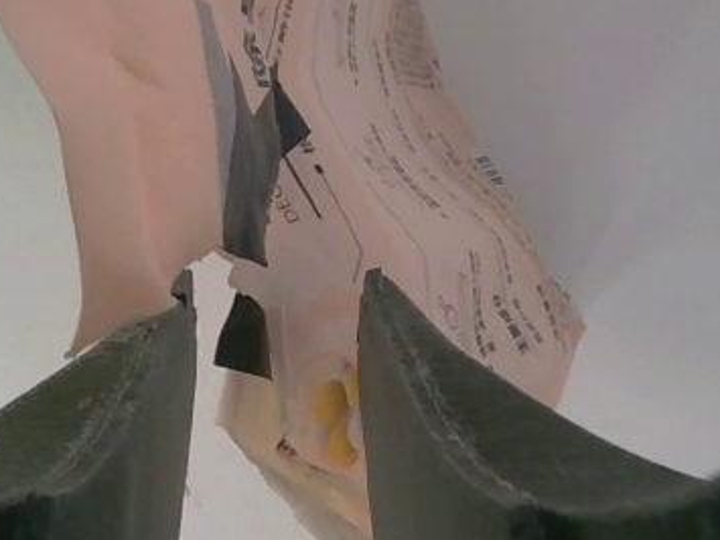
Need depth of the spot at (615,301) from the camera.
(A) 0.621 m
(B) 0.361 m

B

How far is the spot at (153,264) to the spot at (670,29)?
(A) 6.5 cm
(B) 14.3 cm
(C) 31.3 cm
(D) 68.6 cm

C

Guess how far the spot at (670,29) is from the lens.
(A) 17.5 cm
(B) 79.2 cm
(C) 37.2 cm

C

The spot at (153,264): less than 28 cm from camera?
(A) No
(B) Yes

B

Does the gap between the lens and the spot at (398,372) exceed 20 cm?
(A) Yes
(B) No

B

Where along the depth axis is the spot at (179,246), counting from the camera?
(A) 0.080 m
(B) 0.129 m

B

